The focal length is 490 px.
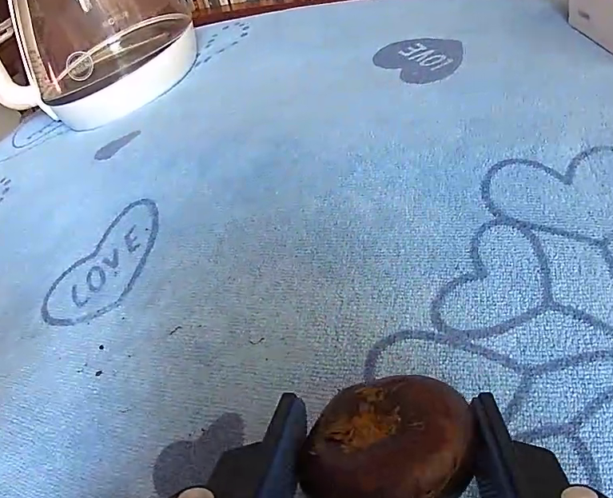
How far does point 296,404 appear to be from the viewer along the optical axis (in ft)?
0.375

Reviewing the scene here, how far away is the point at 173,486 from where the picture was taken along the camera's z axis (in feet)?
0.466

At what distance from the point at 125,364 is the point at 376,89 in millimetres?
209

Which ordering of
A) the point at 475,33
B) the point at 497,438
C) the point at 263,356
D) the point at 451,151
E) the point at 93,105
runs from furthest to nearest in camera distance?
1. the point at 93,105
2. the point at 475,33
3. the point at 451,151
4. the point at 263,356
5. the point at 497,438

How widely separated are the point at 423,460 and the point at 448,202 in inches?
5.11

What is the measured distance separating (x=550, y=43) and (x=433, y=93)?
0.110 metres

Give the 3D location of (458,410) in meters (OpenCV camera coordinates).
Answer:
(0.033, 0.035, 0.100)

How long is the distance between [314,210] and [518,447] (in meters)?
0.147

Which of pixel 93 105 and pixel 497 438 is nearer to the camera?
pixel 497 438

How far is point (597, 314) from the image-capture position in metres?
0.141

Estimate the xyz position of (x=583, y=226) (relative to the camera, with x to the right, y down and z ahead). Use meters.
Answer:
(0.106, -0.010, 0.168)

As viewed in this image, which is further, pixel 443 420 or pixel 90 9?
pixel 90 9

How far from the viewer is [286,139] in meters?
0.268

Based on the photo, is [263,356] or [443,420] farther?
[263,356]

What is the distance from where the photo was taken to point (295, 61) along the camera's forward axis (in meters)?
0.351

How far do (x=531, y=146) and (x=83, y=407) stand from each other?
22.6 cm

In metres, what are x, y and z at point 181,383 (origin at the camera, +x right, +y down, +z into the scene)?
(-0.046, 0.048, 0.171)

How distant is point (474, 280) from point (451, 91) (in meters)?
0.143

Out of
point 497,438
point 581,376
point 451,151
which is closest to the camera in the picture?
point 497,438

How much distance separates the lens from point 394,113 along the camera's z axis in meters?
0.261

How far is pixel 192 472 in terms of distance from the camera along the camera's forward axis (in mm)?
144

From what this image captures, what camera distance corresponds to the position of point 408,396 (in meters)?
0.105

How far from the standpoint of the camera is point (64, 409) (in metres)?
0.177
